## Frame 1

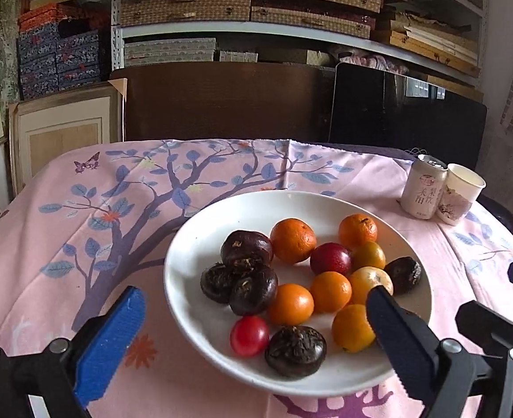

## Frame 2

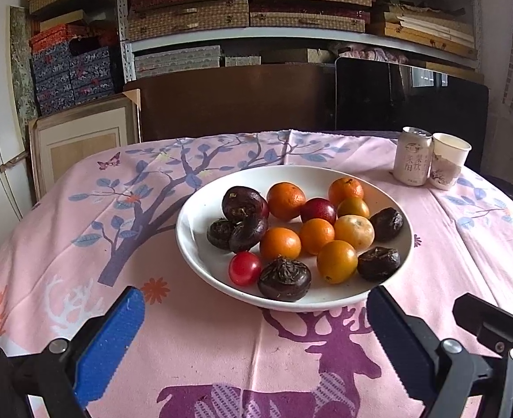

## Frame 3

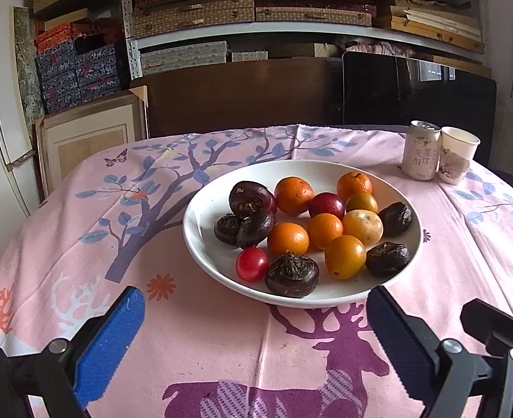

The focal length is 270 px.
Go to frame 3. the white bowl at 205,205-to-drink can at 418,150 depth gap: 54 millimetres
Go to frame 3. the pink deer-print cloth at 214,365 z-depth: 178 millimetres
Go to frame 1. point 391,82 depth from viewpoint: 970 millimetres
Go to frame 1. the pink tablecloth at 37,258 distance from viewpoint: 239 millimetres
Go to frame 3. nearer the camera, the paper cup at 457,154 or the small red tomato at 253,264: the small red tomato
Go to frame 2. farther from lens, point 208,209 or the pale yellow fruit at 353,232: point 208,209
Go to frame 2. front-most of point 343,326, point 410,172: point 343,326
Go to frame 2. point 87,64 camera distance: 1015 millimetres
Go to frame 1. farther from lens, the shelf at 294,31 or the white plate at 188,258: the shelf
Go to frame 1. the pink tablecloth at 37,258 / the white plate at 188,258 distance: 192 millimetres
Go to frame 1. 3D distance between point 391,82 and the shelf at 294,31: 460 millimetres
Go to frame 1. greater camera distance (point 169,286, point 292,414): point 169,286
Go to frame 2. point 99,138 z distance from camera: 1057 millimetres
